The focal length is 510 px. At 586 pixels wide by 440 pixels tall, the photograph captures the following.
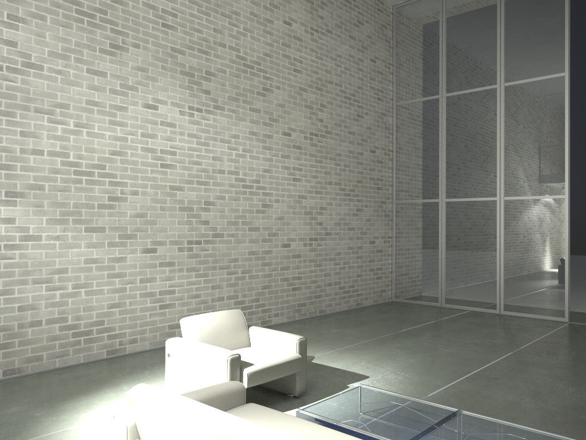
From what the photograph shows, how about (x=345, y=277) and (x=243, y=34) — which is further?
(x=345, y=277)

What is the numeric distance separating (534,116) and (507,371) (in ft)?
16.1

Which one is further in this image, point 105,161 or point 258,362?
point 105,161

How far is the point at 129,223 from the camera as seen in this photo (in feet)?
19.6

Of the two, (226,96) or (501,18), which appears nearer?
(226,96)

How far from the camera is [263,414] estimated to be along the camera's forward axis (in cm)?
297

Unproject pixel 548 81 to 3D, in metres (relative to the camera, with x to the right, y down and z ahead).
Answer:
(4.20, -2.28, 8.34)

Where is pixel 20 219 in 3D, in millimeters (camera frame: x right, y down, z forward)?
(-2723, -9, 5078)

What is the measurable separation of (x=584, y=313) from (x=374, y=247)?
385 centimetres

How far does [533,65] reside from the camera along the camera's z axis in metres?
8.51

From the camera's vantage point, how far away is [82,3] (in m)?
5.55

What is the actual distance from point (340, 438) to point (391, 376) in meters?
2.66

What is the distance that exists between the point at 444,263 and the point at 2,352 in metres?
7.29

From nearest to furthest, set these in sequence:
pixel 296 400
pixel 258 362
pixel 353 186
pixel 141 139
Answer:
pixel 258 362 → pixel 296 400 → pixel 141 139 → pixel 353 186

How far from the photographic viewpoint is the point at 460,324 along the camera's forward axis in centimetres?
789

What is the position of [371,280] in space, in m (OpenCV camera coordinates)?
(1.50, 1.16, 9.72)

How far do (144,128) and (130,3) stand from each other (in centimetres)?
146

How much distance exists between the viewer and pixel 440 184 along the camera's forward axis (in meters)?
9.59

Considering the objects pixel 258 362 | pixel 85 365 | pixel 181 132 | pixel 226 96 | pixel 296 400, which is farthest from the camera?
pixel 226 96

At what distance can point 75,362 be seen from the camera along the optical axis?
18.0 ft

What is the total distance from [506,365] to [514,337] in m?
1.58

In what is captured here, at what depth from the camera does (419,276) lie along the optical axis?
9872 mm

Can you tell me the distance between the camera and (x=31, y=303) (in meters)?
5.15
